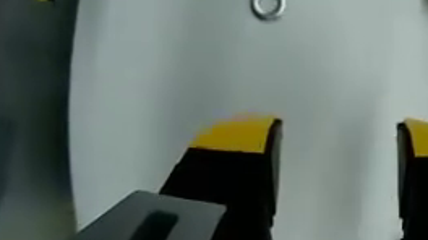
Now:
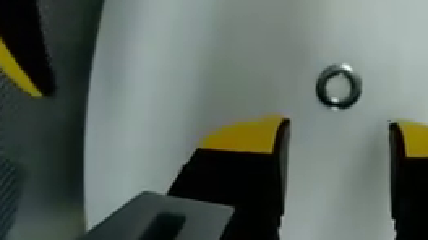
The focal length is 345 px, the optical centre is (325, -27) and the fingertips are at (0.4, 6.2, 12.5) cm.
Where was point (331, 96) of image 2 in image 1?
[259, 7]
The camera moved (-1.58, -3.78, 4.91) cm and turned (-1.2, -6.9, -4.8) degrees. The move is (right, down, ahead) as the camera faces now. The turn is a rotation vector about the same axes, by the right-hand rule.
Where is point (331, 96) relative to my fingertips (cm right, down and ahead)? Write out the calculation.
In image 1: (259, 7)
Lens distortion: small
Without the rotation = (259, 7) rotated by (1.2, 6.9, 4.8) degrees = (299, -5)
Disparity in y = -5 - 96 = -101 px
Pixels from centre = -5 - (-27) = 22 px
Depth = (focal length * move down - pixels from centre * move ahead) / disparity = (345 * (-3.78) - 22 * 4.91) / (-101) = (-1304.1 - 108.02) / (-101) = -1412.12 / (-101) = 14.0 cm
Right of the camera ~ 0.3 cm
Down from the camera ~ 5.2 cm
From the fingertips = (right, down, depth) - fingertips = (0.3, 5.2, 14.0) - (0.4, 6.2, 12.5) = (-0.1, -1.0, 1.5) cm
Is that point where the fingertips would close? maybe
